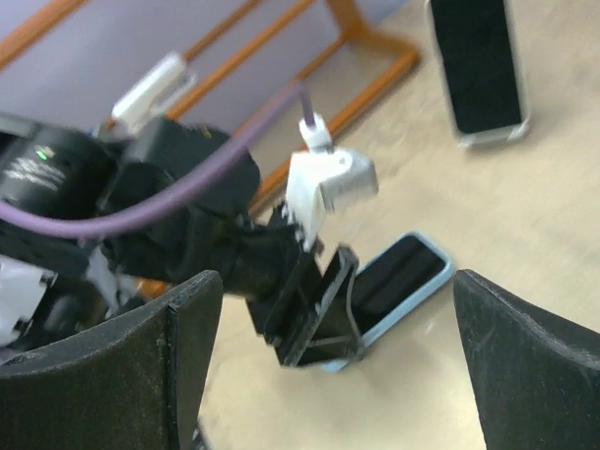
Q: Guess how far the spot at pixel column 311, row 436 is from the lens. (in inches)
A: About 14.3 inches from the camera.
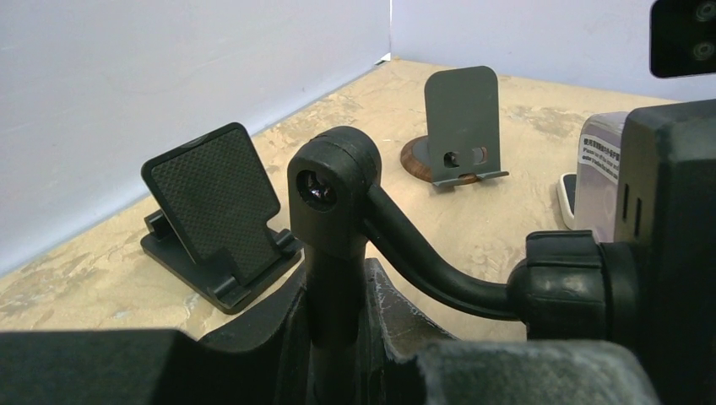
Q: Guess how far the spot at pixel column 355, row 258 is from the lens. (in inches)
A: About 3.6 inches from the camera.
